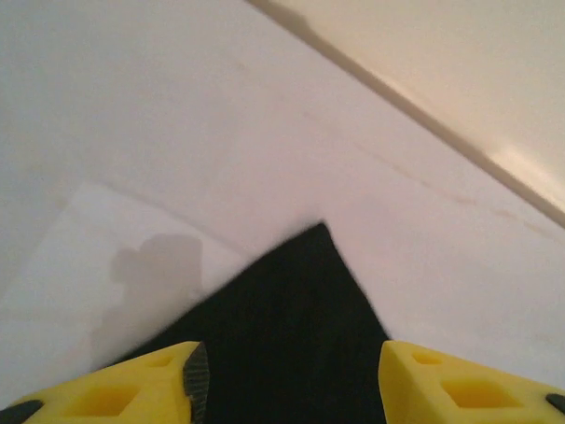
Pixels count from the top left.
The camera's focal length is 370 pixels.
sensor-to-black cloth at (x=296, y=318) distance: 6.1 inches
